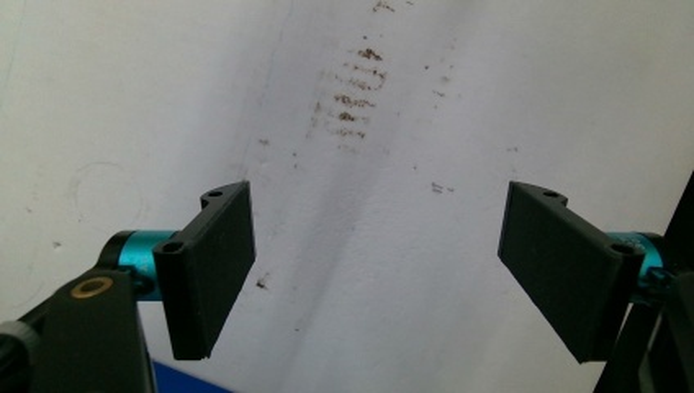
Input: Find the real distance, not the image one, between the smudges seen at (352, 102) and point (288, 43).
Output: around 2.4 inches
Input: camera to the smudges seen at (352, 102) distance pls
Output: around 9.8 inches
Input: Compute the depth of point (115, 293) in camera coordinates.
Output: around 2.5 inches
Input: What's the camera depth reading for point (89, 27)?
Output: around 9.8 inches
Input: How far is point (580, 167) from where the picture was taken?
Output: around 9.8 inches
